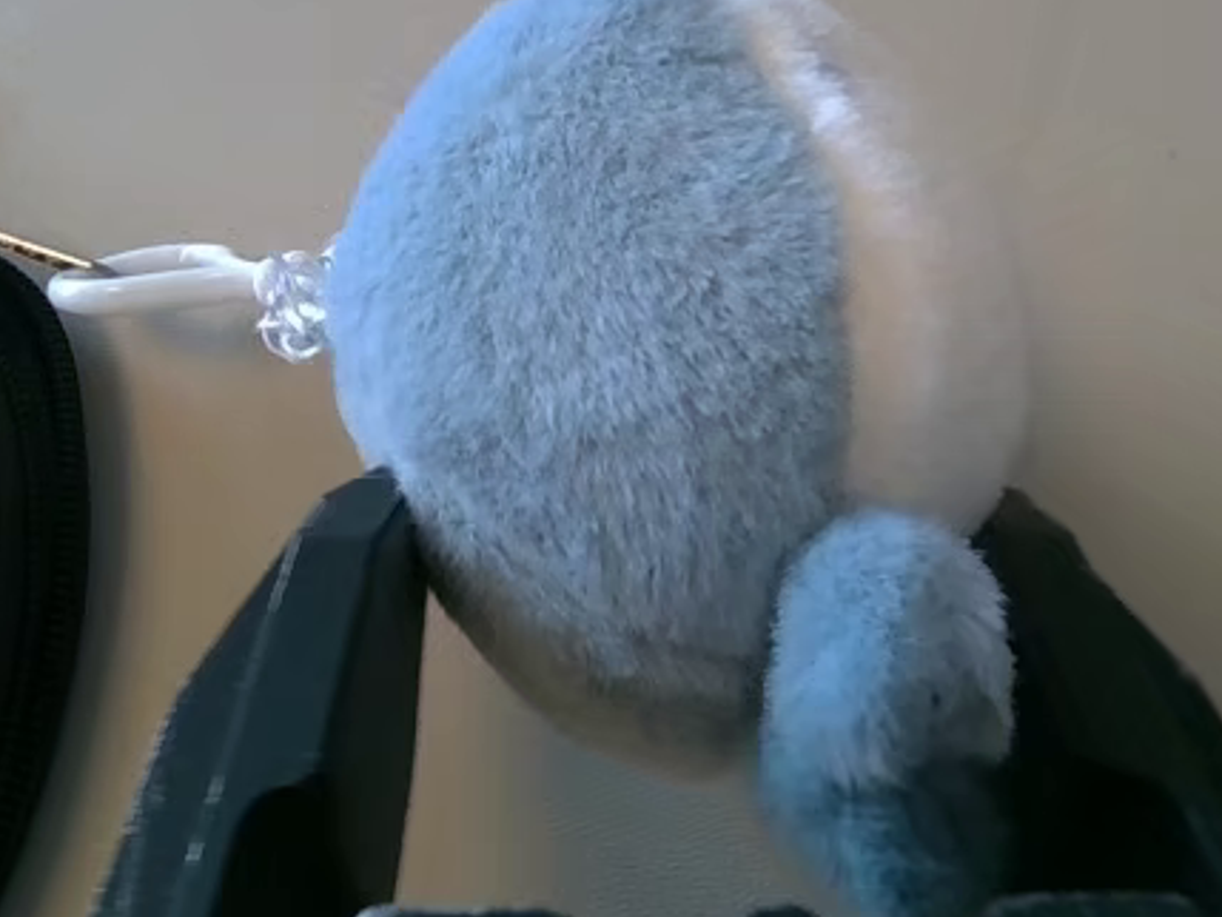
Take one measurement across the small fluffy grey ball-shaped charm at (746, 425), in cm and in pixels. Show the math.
Real size ≈ 5.7 cm
Opposite edges: (551, 719), (936, 140)
Size in the image = sqrt((936 - 551)^2 + (719 - 140)^2) = 695 px
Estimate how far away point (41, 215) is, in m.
0.19
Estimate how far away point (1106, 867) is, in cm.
7.7
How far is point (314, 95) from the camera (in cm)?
19.6
